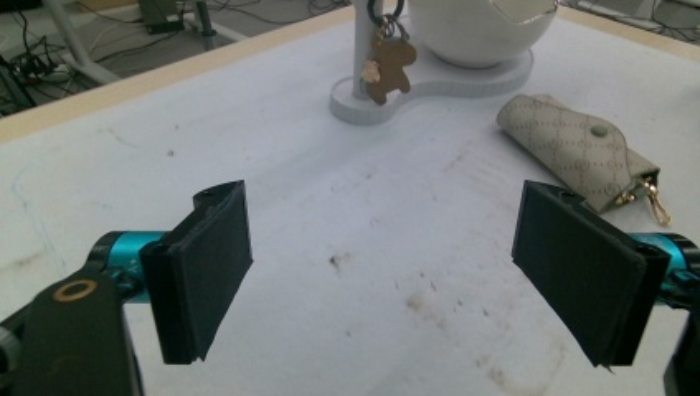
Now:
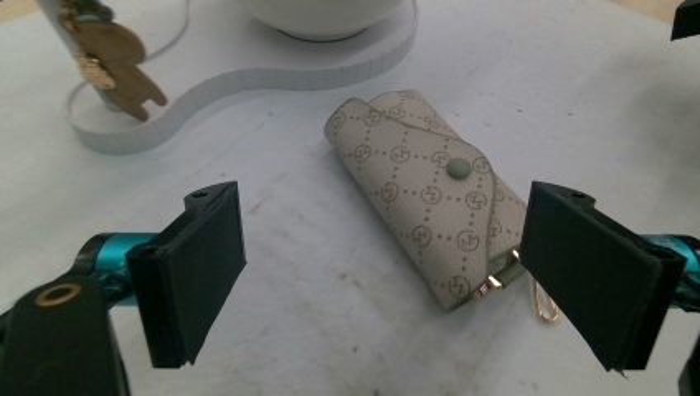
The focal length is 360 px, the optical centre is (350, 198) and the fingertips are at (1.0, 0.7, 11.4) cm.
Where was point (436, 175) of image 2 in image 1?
[585, 134]
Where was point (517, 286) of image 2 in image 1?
[640, 204]
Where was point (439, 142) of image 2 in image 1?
[583, 117]
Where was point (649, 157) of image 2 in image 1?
out of view
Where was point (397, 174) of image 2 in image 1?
[558, 133]
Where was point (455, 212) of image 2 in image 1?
[602, 152]
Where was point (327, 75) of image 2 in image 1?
[484, 87]
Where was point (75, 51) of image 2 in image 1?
[364, 58]
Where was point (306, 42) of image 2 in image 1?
[462, 68]
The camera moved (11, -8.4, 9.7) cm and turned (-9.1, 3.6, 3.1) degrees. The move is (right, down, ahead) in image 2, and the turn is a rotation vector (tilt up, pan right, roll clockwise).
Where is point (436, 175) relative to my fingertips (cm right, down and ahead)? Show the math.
Same point in image 1: (585, 134)
Lens distortion: small
Corrected for the turn = (585, 134) rotated by (9.1, -3.6, -3.1) degrees = (558, 64)
Disparity in x = 558 - 436 = 122 px
Pixels from centre = 558 - 350 = 208 px
Depth = (focal length × move right - pixels from centre × move ahead) / disparity = (360 × 11 - 208 × 9.7) / 122 = (3960 - 2017.6) / 122 = 1942.4 / 122 = 15.9 cm
Right of the camera = (x - centre x) × depth / focal length = (436 - 350) × 15.9 / 360 = 3.8 cm
Down from the camera = (y - centre y) × depth / focal length = (175 - 198) × 15.9 / 360 = -1.0 cm
Offset = (right, down, depth) - fingertips = (3.8, -1.0, 15.9) - (1.0, 0.7, 11.4) = (2.8, -1.7, 4.5) cm
Would closing now pinch that exact spot? no
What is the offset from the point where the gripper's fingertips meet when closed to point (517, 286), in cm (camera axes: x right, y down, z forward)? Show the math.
Same point in image 1: (640, 204)
Lens distortion: small
Corrected for the turn = (640, 204) rotated by (9.1, -3.6, -3.1) degrees = (606, 133)
Disparity in y = 133 - 286 = -153 px
Pixels from centre = 133 - 198 = -65 px
Depth = (focal length × move down - pixels from centre × move ahead) / disparity = (360 × (-8.4) - (-65) × 9.7) / (-153) = (-3024 - (-630.5)) / (-153) = -2393.5 / (-153) = 15.6 cm
Right of the camera = (x - centre x) × depth / focal length = (517 - 350) × 15.6 / 360 = 7.2 cm
Down from the camera = (y - centre y) × depth / focal length = (286 - 198) × 15.6 / 360 = 3.8 cm
Offset = (right, down, depth) - fingertips = (7.2, 3.8, 15.6) - (1.0, 0.7, 11.4) = (6.2, 3.1, 4.2) cm
Would closing now pinch that exact spot? no
